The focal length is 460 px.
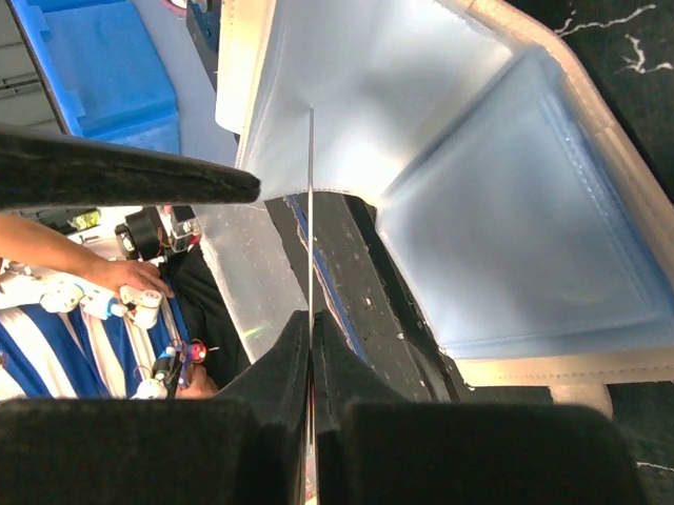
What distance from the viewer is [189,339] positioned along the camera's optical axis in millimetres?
989

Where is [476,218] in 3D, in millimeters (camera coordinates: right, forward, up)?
(43, 144, 11)

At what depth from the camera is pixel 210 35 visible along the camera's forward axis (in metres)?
0.31

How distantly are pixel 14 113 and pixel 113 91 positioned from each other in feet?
6.38

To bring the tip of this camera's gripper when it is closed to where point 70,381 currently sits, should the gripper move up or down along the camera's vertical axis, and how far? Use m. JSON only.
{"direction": "down", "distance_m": 0.230}

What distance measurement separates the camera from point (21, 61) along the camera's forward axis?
1958 millimetres

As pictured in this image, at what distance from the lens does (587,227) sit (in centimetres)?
10.9

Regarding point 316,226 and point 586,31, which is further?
point 316,226

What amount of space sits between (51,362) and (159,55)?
0.67 m

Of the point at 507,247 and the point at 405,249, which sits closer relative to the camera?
the point at 507,247

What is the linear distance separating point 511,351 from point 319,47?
0.11m

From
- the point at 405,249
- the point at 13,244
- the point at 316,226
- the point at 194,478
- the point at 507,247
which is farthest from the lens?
the point at 13,244

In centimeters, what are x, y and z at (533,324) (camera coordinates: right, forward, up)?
(5.8, 13.8, -2.1)

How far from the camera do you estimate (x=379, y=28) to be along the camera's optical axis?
0.11 m

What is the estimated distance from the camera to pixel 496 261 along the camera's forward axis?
143 mm

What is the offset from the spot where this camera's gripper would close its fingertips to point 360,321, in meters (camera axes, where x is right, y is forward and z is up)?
(0.022, 0.129, -0.021)

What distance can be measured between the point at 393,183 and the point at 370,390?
0.11 meters

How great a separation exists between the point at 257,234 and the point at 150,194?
33.6cm

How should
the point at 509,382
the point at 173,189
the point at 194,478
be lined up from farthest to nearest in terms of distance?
the point at 509,382 > the point at 173,189 > the point at 194,478

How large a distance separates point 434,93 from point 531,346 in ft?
0.27

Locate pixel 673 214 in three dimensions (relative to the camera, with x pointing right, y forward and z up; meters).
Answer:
(0.071, 0.098, 0.008)

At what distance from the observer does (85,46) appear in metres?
0.46

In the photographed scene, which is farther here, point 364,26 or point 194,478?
point 364,26

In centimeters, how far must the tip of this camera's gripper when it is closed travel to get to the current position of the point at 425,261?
5.5

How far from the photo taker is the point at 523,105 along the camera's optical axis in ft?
0.37

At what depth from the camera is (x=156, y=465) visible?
0.098 feet

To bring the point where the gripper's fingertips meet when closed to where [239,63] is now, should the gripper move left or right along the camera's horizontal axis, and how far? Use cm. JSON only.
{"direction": "left", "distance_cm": 2.2}
